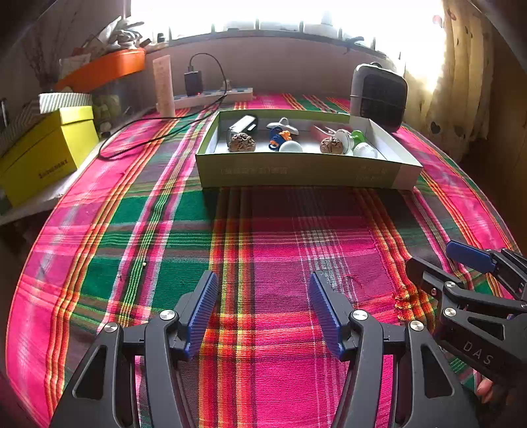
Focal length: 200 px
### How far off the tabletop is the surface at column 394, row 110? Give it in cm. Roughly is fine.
6 centimeters

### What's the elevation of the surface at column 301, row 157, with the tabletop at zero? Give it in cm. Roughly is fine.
3 centimeters

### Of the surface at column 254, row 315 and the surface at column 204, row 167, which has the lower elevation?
The surface at column 254, row 315

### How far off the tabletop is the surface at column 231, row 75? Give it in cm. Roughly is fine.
6 centimeters

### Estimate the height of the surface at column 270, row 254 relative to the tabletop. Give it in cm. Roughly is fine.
0 centimeters

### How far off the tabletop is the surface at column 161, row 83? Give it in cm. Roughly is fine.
9 centimeters

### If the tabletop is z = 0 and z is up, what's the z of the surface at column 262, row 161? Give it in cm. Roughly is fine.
3 centimeters

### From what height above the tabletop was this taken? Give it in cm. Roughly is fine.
12 centimeters

